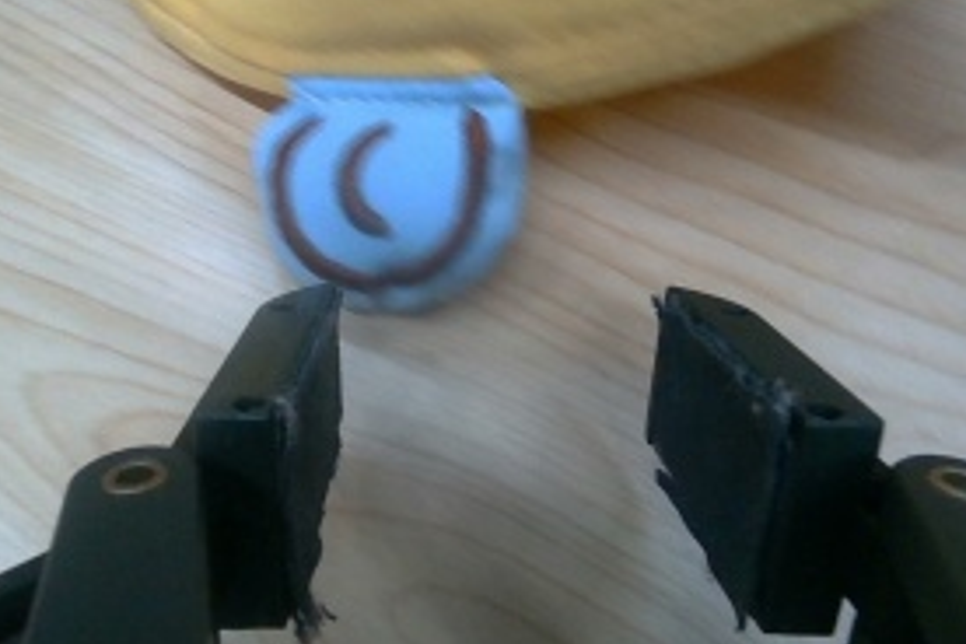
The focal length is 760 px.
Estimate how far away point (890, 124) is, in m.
0.151
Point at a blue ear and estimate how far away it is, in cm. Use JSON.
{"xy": [390, 155], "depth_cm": 11.6}
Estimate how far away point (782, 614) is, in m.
0.074
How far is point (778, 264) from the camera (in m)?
0.135
